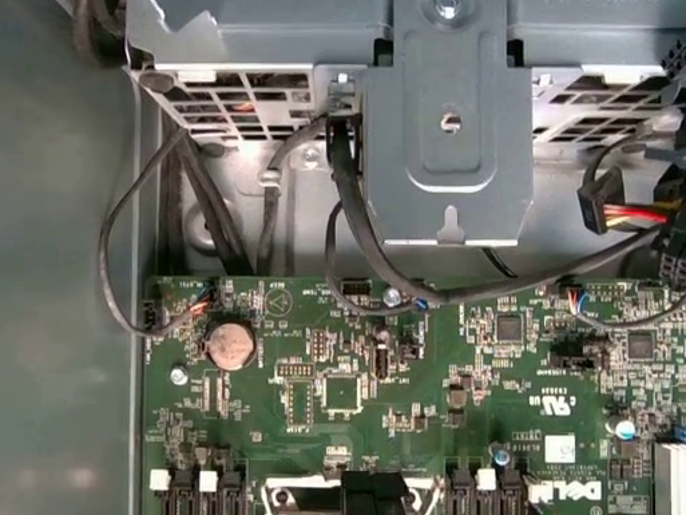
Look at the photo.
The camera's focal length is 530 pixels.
Between pixel x=429, y=91 and pixel x=388, y=430, the one more in the foreground is pixel x=429, y=91.
Between the board at pixel x=298, y=377 and pixel x=581, y=38, the one more in the foreground is pixel x=581, y=38.
Between pixel x=349, y=181 and pixel x=142, y=272, the one more in the foreground is pixel x=349, y=181.
Between pixel x=535, y=64 and pixel x=516, y=498, the one more in the foreground is pixel x=535, y=64.
The distance of pixel x=535, y=64 from the board at pixel x=298, y=377 is about 15.4 cm.
The estimated distance from pixel x=516, y=498 to pixel x=388, y=430 is 6.0 cm.
